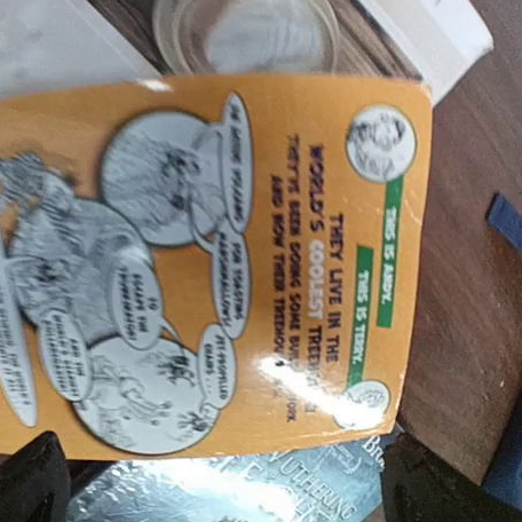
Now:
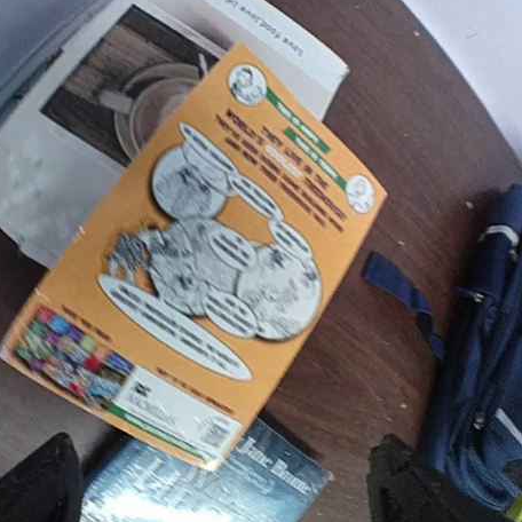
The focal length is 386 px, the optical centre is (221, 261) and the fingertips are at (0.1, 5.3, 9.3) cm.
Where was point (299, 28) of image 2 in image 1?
out of view
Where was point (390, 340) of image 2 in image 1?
[503, 302]
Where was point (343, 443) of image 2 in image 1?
[437, 419]
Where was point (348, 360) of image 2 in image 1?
[461, 317]
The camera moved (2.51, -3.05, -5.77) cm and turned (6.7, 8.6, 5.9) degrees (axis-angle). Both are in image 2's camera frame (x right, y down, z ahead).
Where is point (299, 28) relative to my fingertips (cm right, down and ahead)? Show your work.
In image 1: out of view, so can't triangulate
Depth by eye: about 23.9 cm
Right of the camera: about 5.6 cm
Down from the camera: about -16.7 cm
From the fingertips = (right, down, depth) - fingertips = (5.6, -16.7, 23.9) - (0.1, 5.3, 9.3) = (5.5, -22.0, 14.6) cm
If I closed now, would that point be between the fingertips? no
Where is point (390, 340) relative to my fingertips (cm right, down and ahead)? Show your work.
In image 1: (503, 302)
Lens distortion: too large to triangulate
Depth by eye: about 31.3 cm
Right of the camera: about 14.9 cm
Down from the camera: about 7.0 cm
From the fingertips = (right, down, depth) - fingertips = (14.9, 7.0, 31.3) - (0.1, 5.3, 9.3) = (14.8, 1.7, 22.0) cm
If I closed now, would that point be between the fingertips? no
